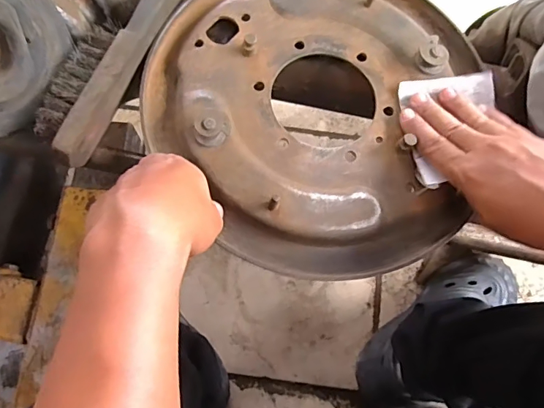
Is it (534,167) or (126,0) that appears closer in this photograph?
(534,167)

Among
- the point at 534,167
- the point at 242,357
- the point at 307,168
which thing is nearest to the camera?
the point at 534,167

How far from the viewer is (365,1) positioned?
1.396 feet

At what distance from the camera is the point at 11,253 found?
60.3 centimetres

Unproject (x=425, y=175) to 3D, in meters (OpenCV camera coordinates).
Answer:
(0.123, -0.023, 0.372)

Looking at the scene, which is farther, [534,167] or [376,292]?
[376,292]

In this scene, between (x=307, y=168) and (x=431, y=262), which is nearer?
(x=307, y=168)

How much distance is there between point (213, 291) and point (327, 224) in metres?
0.381

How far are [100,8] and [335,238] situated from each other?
0.287m

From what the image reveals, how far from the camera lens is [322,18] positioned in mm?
421

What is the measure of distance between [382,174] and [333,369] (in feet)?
1.320

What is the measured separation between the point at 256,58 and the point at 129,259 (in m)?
0.245

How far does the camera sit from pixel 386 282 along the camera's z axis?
0.720 metres

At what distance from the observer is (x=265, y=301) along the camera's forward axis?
701 millimetres

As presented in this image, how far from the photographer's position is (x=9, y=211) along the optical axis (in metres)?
0.591

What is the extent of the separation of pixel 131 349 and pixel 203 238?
0.081m

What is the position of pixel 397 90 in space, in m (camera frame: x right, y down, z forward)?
(0.110, -0.100, 0.406)

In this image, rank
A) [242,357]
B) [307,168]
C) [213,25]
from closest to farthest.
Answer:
[307,168]
[213,25]
[242,357]

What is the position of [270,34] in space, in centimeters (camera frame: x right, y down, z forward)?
(-0.1, -15.1, 41.0)

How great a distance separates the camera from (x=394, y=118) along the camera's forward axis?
15.64 inches

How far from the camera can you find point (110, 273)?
0.217m

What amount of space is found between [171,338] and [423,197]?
0.806ft

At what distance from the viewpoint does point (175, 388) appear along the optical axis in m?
0.227
